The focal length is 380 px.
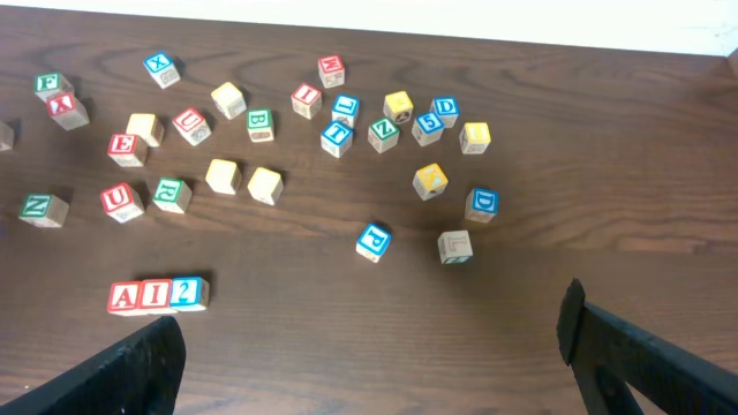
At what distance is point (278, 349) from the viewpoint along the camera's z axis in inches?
15.72

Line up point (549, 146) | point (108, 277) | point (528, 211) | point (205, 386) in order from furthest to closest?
1. point (549, 146)
2. point (528, 211)
3. point (108, 277)
4. point (205, 386)

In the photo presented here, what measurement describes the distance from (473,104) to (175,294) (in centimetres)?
46.0

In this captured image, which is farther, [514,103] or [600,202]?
[514,103]

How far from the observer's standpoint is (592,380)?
84mm

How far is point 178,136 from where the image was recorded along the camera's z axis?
497mm

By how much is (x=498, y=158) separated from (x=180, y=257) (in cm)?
42.6

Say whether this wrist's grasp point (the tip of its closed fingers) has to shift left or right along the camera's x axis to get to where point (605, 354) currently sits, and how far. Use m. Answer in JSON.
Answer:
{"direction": "right", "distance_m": 0.048}

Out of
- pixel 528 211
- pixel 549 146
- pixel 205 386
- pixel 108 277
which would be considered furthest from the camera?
pixel 549 146

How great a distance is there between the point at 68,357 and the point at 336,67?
463mm

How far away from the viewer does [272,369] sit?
0.392m

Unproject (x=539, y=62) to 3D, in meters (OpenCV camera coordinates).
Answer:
(0.278, -0.228, 0.594)

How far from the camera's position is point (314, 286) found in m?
0.429

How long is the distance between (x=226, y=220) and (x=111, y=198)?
0.128 meters

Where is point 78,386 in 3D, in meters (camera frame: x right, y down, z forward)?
(-0.048, 0.030, 0.062)

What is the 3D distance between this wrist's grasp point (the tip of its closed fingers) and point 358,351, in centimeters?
33.3

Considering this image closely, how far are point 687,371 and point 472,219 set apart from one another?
41.9 cm

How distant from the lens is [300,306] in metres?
0.419

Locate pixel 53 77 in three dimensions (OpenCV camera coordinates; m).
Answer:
(-0.409, -0.168, 0.487)

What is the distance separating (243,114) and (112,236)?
22.3cm

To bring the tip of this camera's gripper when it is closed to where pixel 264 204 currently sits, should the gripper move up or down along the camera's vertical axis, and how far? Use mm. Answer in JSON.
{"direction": "up", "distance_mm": 36}

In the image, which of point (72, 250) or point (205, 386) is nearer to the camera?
point (205, 386)

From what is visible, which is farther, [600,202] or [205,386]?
[600,202]

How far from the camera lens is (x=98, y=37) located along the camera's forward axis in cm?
55.9

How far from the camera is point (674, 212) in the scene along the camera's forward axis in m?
0.496

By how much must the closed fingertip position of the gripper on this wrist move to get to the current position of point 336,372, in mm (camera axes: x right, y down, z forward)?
(-30, 142, 299)

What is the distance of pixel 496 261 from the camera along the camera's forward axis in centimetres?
45.5
